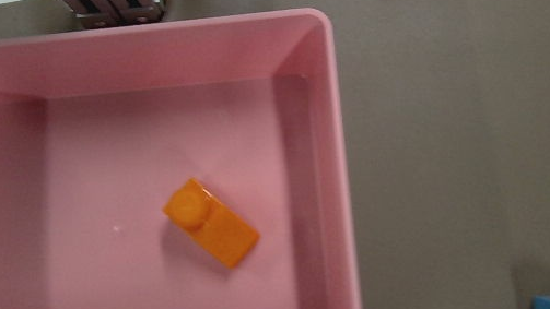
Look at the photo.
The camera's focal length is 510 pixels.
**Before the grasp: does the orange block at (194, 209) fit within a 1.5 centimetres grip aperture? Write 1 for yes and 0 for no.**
0

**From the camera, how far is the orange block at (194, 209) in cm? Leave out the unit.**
32.7

